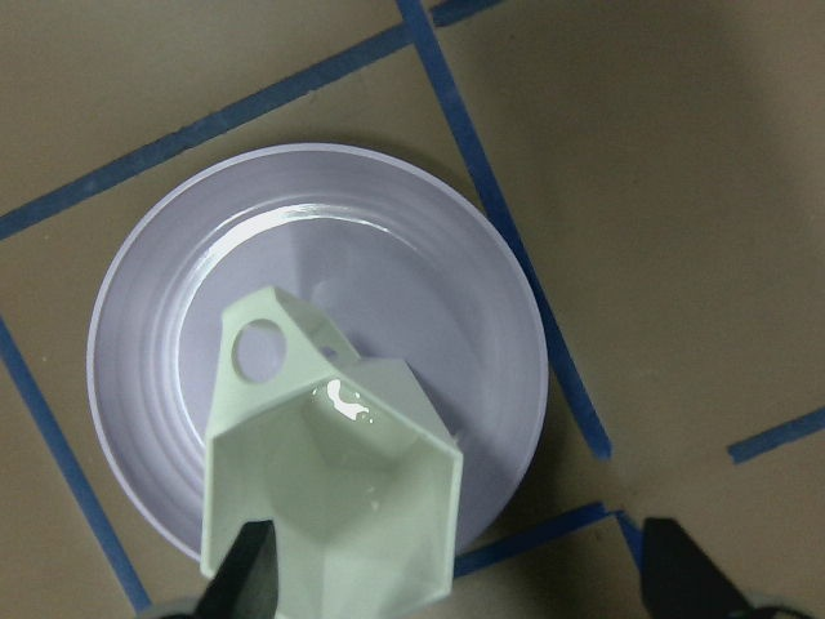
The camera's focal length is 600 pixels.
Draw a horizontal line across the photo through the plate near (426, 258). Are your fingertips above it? No.
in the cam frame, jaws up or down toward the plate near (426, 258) Looks like up.
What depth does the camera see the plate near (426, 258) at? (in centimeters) Its depth is about 27.1 cm.
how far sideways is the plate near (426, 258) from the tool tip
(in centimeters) 0.8 cm to the left, approximately.
